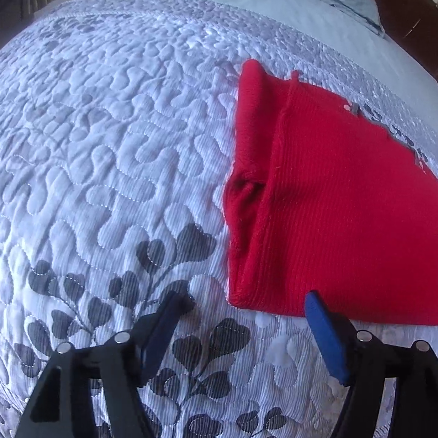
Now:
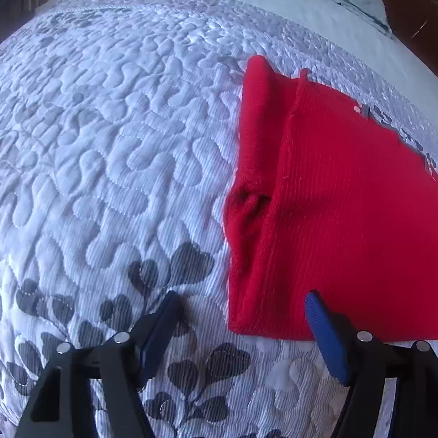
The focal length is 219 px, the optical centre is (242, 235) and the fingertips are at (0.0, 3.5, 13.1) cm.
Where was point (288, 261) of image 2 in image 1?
[282, 241]
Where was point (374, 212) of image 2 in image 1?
[362, 200]
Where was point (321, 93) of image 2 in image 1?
[312, 92]
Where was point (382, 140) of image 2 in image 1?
[372, 136]
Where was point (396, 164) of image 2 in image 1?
[385, 158]
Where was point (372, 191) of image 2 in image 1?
[360, 182]
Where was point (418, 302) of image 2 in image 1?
[411, 287]
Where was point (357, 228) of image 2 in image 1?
[345, 214]
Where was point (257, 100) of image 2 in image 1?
[252, 100]
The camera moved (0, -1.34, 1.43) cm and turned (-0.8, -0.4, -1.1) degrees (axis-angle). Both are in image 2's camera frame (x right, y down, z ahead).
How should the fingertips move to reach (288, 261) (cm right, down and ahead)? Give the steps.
In image 1: (282, 241)
Lens distortion: small
Without the rotation = (282, 241) rotated by (0.8, 0.4, 1.1) degrees = (283, 239)
Parallax in y = 239 - 261 = -22 px
Pixels from centre = 239 - 235 = 4 px
Depth = (focal length × move down - pixels from centre × move ahead) / parallax = (219 × (-1.34) - 4 × 1.43) / (-22) = (-293.46 - 5.72) / (-22) = -299.18 / (-22) = 13.6 cm
Right of the camera = (x - centre x) × depth / focal length = (288 - 242) × 13.6 / 219 = 2.9 cm
Down from the camera = (y - centre y) × depth / focal length = (261 - 235) × 13.6 / 219 = 1.6 cm
Offset = (right, down, depth) - fingertips = (2.9, 1.6, 13.6) - (0.0, 3.5, 13.1) = (2.9, -1.9, 0.5) cm
Between the fingers? maybe
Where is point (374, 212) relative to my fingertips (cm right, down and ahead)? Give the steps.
In image 1: (362, 200)
Lens distortion: too large to triangulate
Estimated depth ≈ 16.5 cm
Right of the camera ≈ 11.5 cm
Down from the camera ≈ -2.1 cm
Offset = (right, down, depth) - fingertips = (11.5, -2.1, 16.5) - (0.0, 3.5, 13.1) = (11.5, -5.6, 3.4) cm
Between the fingers? no
